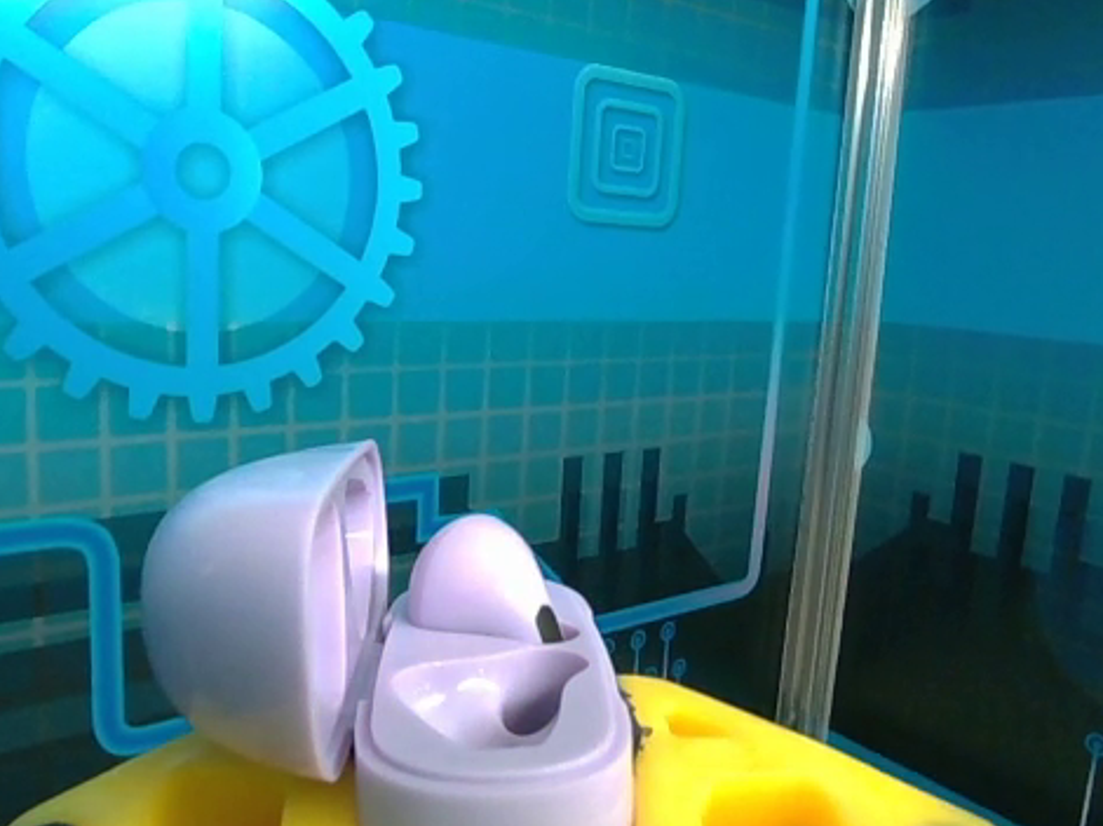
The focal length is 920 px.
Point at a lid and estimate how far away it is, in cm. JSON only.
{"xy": [264, 594], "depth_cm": 5.9}
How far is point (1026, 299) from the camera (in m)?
0.74
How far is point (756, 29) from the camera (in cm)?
76.2
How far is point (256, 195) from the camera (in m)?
0.54
